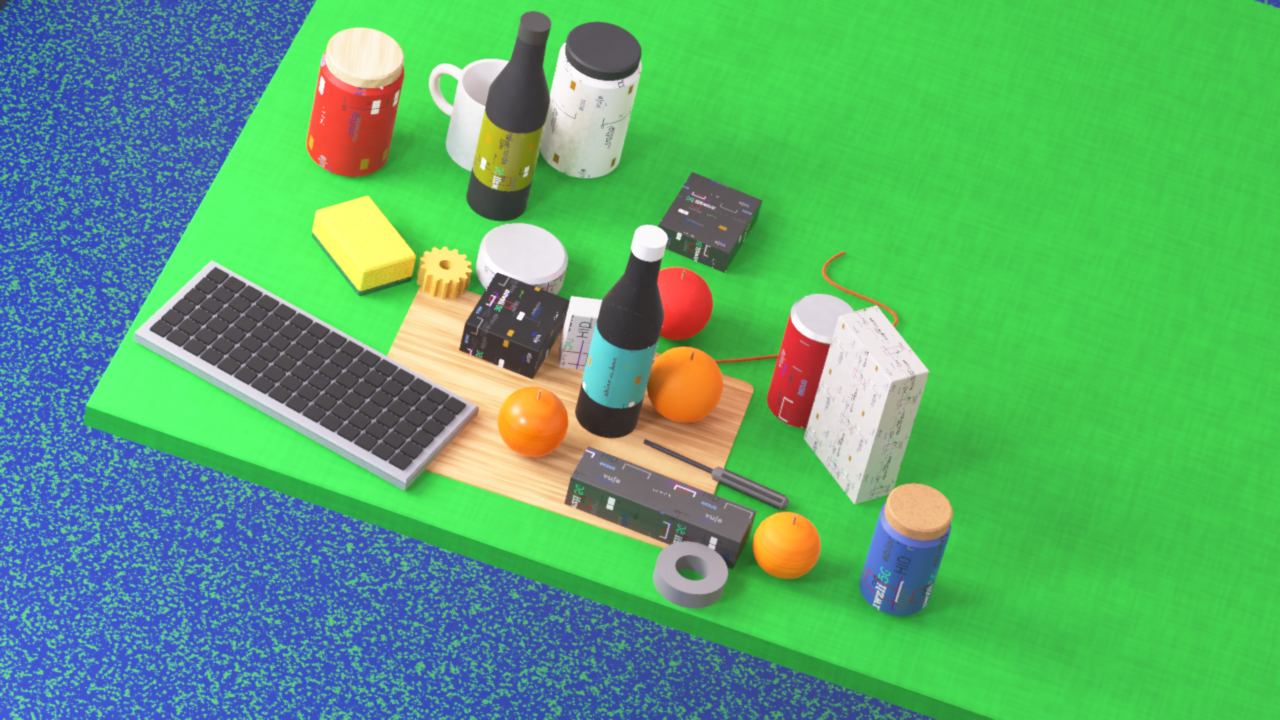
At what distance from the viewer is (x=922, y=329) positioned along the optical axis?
16.588 ft

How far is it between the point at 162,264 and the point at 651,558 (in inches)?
58.27

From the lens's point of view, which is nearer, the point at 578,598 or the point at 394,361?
the point at 394,361

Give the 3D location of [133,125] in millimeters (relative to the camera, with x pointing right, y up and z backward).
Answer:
(-610, 283, -6263)

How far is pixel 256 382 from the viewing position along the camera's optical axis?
4807 mm

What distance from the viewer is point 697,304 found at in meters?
4.941

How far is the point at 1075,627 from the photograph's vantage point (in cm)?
479.8

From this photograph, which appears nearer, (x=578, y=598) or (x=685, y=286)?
(x=685, y=286)

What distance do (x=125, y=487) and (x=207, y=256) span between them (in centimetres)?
92.5

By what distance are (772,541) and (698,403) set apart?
0.185 meters

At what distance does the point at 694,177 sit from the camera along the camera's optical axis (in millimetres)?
5114

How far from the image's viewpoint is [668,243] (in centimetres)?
506.6

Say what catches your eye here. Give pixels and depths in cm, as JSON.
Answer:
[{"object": "box", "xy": [658, 505], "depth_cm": 475.8}]

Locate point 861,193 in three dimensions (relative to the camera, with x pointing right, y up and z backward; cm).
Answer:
(22.1, 16.6, -518.6)

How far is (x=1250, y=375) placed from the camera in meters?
5.095

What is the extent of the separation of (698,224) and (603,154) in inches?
4.79

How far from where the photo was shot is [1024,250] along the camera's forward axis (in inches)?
203.48

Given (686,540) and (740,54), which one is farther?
(740,54)
